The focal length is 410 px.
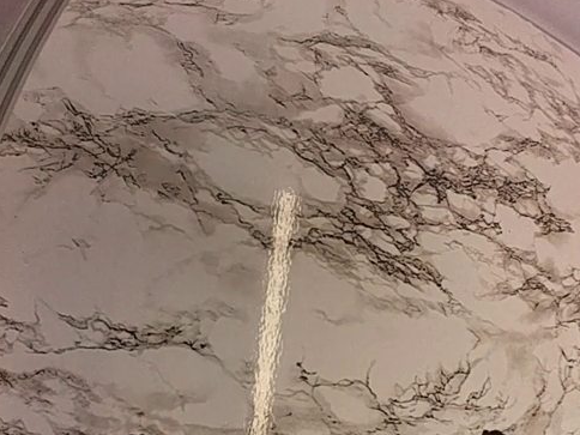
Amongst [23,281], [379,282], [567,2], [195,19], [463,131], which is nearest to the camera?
[23,281]

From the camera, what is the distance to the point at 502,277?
326 millimetres

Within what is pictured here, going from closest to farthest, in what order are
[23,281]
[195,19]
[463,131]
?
[23,281] → [195,19] → [463,131]

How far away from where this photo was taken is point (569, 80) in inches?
18.18

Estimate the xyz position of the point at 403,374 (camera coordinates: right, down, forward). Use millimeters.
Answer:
(84, 116, 277)

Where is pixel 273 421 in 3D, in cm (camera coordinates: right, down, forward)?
(-1.2, 13.4, 24.5)

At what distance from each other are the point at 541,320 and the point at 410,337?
154 mm

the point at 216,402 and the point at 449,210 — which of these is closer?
the point at 216,402

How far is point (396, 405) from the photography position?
0.268 m

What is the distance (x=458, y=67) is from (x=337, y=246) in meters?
0.253

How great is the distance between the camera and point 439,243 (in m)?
0.317

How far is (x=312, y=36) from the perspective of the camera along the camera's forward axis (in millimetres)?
347

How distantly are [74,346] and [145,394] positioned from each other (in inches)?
2.19

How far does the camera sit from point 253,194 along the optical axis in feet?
0.945

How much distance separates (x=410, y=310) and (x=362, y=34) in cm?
26.2

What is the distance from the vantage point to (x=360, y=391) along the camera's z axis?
26.5 centimetres

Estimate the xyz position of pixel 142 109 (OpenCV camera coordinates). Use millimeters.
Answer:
(-111, -82, 285)

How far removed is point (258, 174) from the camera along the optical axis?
29.4 cm

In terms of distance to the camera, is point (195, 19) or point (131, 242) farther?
point (195, 19)

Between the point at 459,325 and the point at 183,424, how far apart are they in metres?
0.224

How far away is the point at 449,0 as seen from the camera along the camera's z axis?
428 mm

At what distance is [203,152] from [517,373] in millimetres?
323

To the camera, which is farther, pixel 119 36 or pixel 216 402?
pixel 119 36
